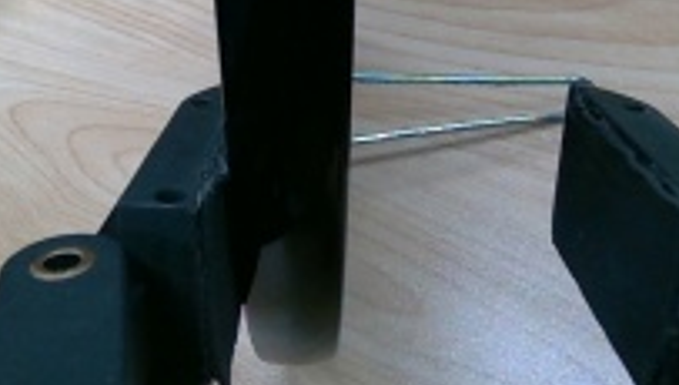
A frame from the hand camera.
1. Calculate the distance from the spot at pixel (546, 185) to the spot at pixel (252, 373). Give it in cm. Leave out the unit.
8.4
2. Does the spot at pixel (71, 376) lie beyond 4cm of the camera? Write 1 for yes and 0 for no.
1
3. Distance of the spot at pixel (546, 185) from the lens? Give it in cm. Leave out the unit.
18.3
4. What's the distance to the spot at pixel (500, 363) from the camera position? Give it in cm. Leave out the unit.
15.4
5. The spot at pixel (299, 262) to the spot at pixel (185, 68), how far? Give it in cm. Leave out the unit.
16.3
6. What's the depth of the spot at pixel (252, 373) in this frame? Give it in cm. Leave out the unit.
16.2
